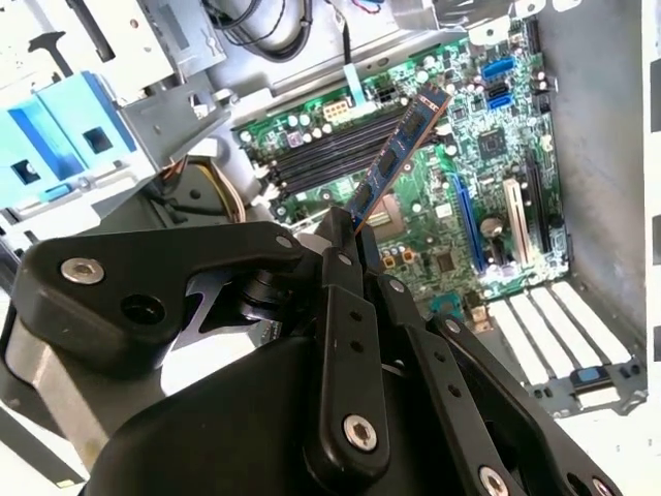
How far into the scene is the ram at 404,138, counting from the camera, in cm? about 14.8 centimeters
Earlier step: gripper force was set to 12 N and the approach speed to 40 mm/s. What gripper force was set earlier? The gripper force was set to 12 N.
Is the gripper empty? No, it's holding something.
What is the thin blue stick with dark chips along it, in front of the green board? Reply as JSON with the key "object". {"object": "RAM module"}
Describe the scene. A black gripper reaches into an open metal computer case, holding a small blue circuit stick over a green motherboard. The board has black memory slots, expansion slots and many small components. A light blue plastic part and some cables can be seen on the left side of the case.
